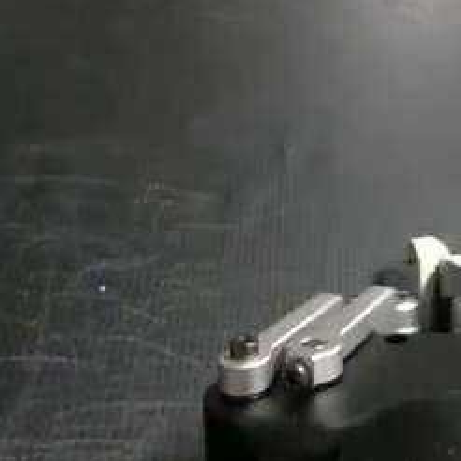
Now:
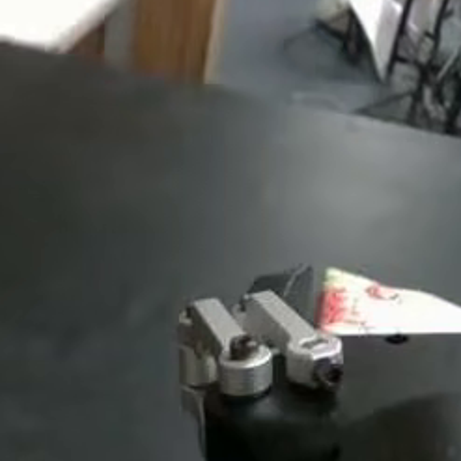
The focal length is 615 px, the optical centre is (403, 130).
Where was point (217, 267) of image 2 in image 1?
[371, 101]
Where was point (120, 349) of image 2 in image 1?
[286, 203]
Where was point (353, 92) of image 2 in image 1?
out of view
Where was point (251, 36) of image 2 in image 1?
out of view
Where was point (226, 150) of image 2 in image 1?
out of view
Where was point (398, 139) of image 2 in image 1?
out of view
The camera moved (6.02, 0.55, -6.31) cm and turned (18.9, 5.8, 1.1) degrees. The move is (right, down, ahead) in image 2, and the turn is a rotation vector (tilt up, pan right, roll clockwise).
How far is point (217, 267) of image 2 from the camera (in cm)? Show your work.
Same point in image 1: (371, 101)
Lens distortion: small
With the camera's turn undone = (371, 101) rotated by (-18.9, -5.8, -1.1) degrees = (306, 311)
Parallax in x = 306 − 217 = 89 px
Pixels from centre = 306 − 403 = -97 px
Depth = (focal length × move right − pixels from centre × move ahead) ÷ parallax = (615 × 6.02 − (-97) × (-6.31)) ÷ 89 = (3702.3 − 612.07) ÷ 89 = 3090.23 ÷ 89 = 34.7 cm
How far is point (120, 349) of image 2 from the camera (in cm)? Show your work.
Same point in image 1: (286, 203)
Lens distortion: small
With the camera's turn undone = (286, 203) rotated by (-18.9, -5.8, -1.1) degrees = (207, 434)
Parallax in x = 207 − 120 = 87 px
Pixels from centre = 207 − 403 = -196 px
Depth = (focal length × move right − pixels from centre × move ahead) ÷ parallax = (615 × 6.02 − (-196) × (-6.31)) ÷ 87 = (3702.3 − 1236.76) ÷ 87 = 2465.54 ÷ 87 = 28.3 cm
